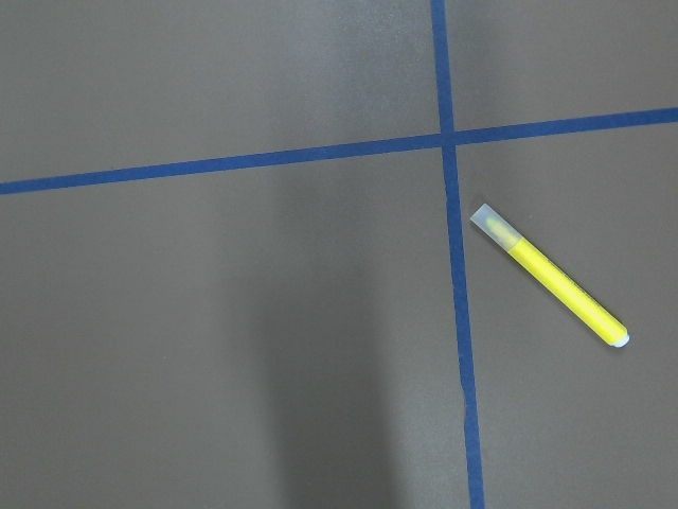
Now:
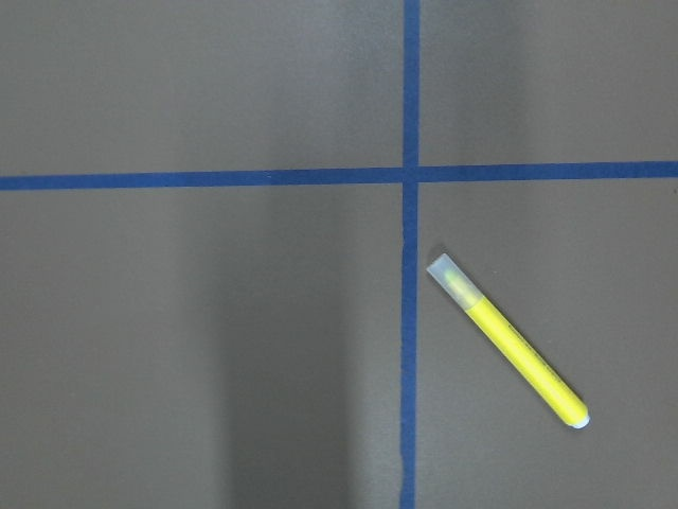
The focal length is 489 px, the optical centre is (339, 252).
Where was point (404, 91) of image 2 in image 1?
[436, 69]
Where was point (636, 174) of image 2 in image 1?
[646, 120]
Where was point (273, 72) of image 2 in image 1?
[322, 64]
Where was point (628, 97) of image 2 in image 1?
[632, 54]
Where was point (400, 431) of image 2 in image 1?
[459, 365]
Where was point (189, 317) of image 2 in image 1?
[262, 281]
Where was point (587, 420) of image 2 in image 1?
[627, 339]
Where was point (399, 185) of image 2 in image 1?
[439, 148]
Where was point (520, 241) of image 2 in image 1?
[550, 187]
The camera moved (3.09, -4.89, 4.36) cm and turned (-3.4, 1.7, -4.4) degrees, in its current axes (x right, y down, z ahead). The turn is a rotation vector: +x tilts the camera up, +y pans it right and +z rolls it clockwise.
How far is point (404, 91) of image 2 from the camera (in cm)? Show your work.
Same point in image 1: (436, 69)
Lens distortion: small
Without the rotation = (436, 69) rotated by (3.4, -1.7, 4.4) degrees = (438, 44)
Shift in y = 44 − 91 = -47 px
Pixels from centre = 44 − 252 = -208 px
Depth = (focal length × move down − pixels from centre × move ahead) / shift = (489 × (-4.89) − (-208) × 4.36) / (-47) = (-2391.21 − (-906.88)) / (-47) = -1484.33 / (-47) = 31.6 cm
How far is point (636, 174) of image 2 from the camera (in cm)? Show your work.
Same point in image 1: (646, 120)
Lens distortion: small
Without the rotation = (646, 120) rotated by (3.4, -1.7, 4.4) degrees = (641, 115)
Shift in y = 115 − 174 = -59 px
Pixels from centre = 115 − 252 = -137 px
Depth = (focal length × move down − pixels from centre × move ahead) / shift = (489 × (-4.89) − (-137) × 4.36) / (-59) = (-2391.21 − (-597.32)) / (-59) = -1793.89 / (-59) = 30.4 cm
